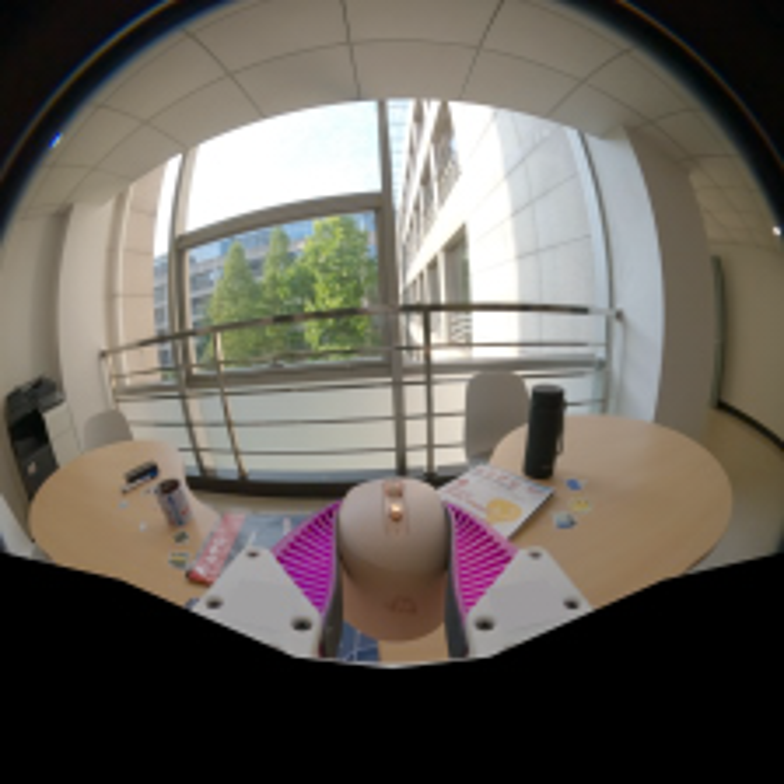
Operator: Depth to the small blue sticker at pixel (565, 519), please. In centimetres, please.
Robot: 49.1 cm.
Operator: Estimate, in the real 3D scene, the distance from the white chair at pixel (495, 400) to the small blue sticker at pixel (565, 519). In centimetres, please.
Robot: 92.9 cm.
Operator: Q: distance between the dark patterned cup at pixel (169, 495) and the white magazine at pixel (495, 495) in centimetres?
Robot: 69.0 cm.
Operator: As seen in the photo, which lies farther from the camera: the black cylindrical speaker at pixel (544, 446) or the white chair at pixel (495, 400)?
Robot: The white chair.
